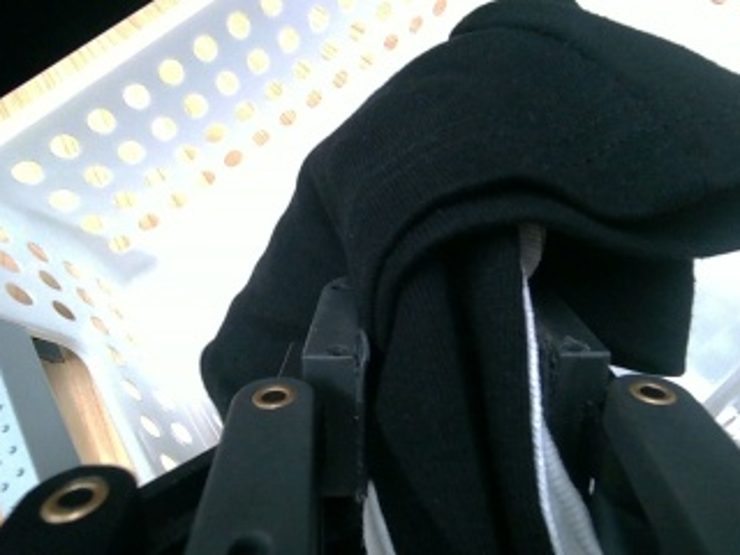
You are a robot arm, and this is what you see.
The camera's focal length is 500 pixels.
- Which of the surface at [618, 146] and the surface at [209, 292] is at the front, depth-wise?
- The surface at [618, 146], I think.
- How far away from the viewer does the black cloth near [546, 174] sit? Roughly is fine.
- Around 70 millimeters.
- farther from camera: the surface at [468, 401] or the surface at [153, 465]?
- I'd go with the surface at [153, 465].
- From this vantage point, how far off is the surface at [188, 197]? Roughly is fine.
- The surface at [188, 197] sits about 225 millimeters away.
